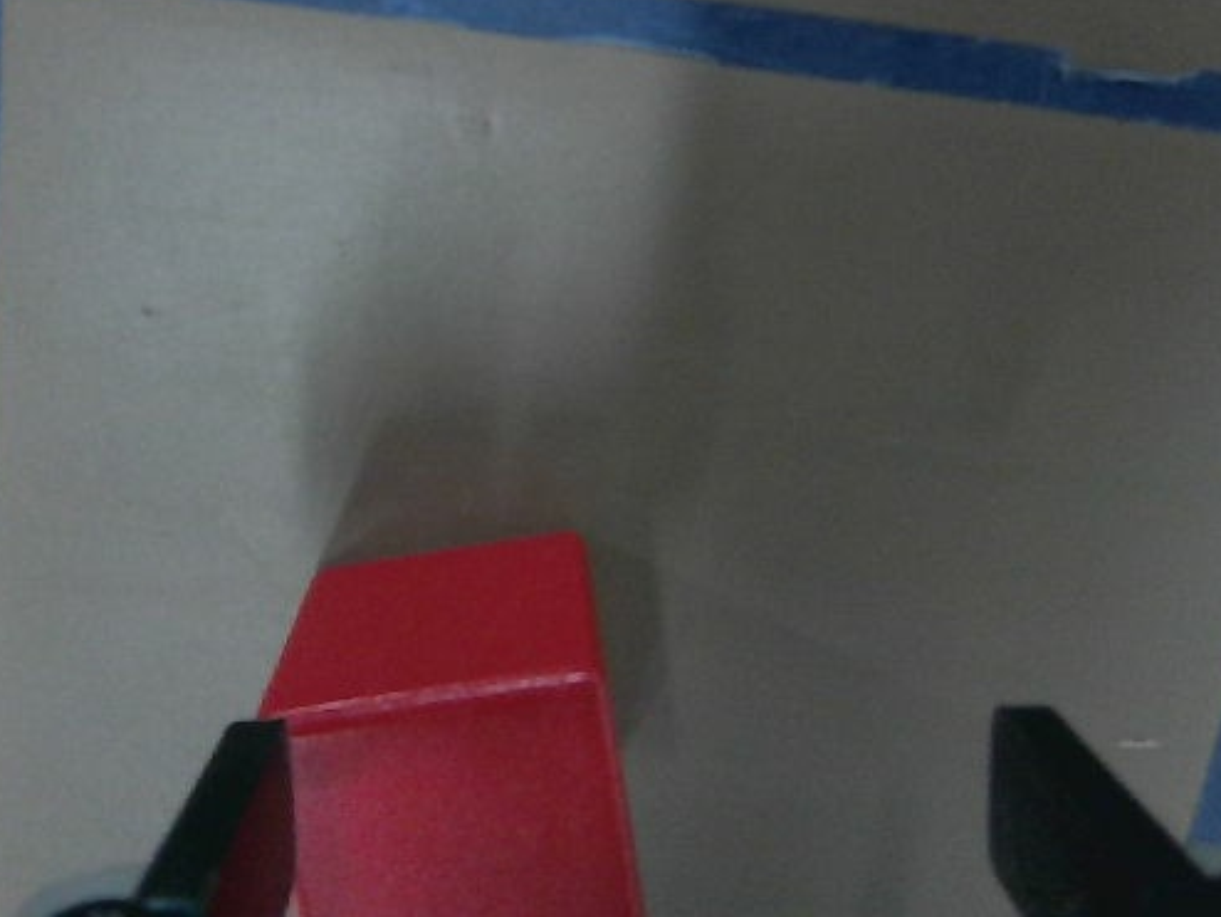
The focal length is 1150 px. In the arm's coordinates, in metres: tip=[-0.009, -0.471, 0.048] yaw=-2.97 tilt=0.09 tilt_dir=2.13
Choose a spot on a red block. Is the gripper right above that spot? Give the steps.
Red block: at (441, 688)
Where the gripper would land: (631, 739)
Gap right in the picture: about -0.026 m
Gap up in the picture: about 0.011 m
Picture right, in the arm's axes = (cos(yaw), sin(yaw)) = (cos(-2.97), sin(-2.97)) = (-0.985, -0.171)
Picture up, in the arm's axes = (-sin(yaw), cos(yaw)) = (0.171, -0.985)
Move = gap right * picture right + gap up * picture up = -0.026 * (-0.985, -0.171) + 0.011 * (0.171, -0.985) = (0.027, -0.006) m
Goal = tip + move = (-0.009, -0.471) + (0.027, -0.006) = (0.018, -0.477) m
Distance to move = sqrt(0.027^2 + (-0.006)^2) = 0.028 m
Lined up (within 0.02 m)? 0.028 >= 0.02, so no
